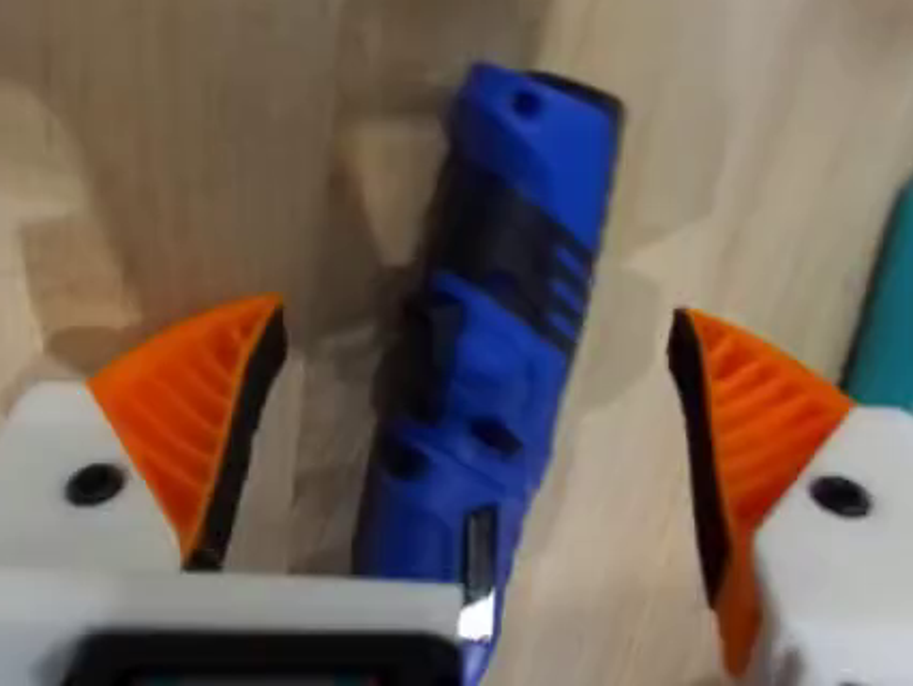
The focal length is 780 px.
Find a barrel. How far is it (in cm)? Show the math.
Position in the image: (491, 344)
Endpoints: (394, 349), (563, 391)
Size in the image = √((563 − 394)² + (391 − 349)²) = 174 px
Actual size ≈ 4.4 cm
Depth = focal length × actual size / size in the image = 780 × 4.4 / 174 = 19.7 cm
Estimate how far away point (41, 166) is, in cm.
17.1
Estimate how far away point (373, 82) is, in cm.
18.9
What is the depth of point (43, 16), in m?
0.159
